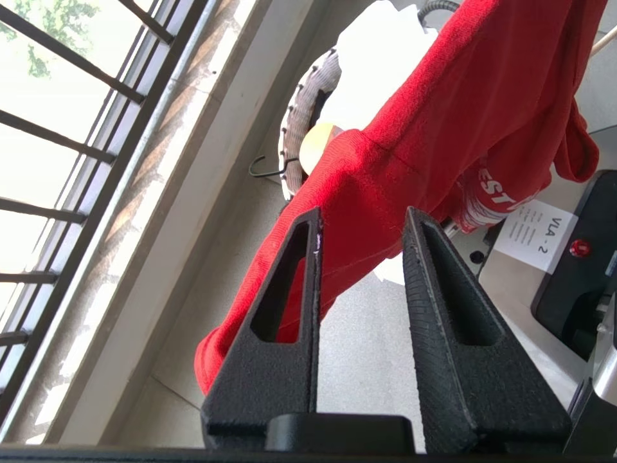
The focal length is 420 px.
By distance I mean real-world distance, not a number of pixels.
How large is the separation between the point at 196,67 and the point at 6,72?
1.084 ft

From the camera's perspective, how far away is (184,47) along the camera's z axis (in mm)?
855

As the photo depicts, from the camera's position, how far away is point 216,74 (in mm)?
855

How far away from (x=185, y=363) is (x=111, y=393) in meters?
0.18

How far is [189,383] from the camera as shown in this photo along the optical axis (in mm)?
1103

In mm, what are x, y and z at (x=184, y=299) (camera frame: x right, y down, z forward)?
(-332, 182, 1131)

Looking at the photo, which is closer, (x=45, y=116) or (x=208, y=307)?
(x=45, y=116)

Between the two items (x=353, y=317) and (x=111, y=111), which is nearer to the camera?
(x=111, y=111)

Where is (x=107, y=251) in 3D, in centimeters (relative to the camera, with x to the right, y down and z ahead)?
(-41.6, 4.2, 87.7)

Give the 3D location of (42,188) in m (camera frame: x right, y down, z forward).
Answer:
(-0.487, -0.078, 0.782)

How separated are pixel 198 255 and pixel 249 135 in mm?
335

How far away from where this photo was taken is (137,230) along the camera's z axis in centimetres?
86.5

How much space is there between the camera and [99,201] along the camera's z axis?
33.15 inches

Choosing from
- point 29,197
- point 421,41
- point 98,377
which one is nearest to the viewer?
point 421,41

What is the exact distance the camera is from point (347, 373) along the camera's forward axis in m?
0.98

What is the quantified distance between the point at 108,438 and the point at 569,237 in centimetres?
117.1

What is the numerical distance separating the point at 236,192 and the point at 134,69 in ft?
1.29

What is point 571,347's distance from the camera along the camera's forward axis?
64.0cm

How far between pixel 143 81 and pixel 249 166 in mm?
357

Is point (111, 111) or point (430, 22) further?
point (111, 111)

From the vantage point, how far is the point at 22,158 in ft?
2.38

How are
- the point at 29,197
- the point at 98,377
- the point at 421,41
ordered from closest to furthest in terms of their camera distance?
the point at 421,41, the point at 29,197, the point at 98,377

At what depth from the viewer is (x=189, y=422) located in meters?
1.09
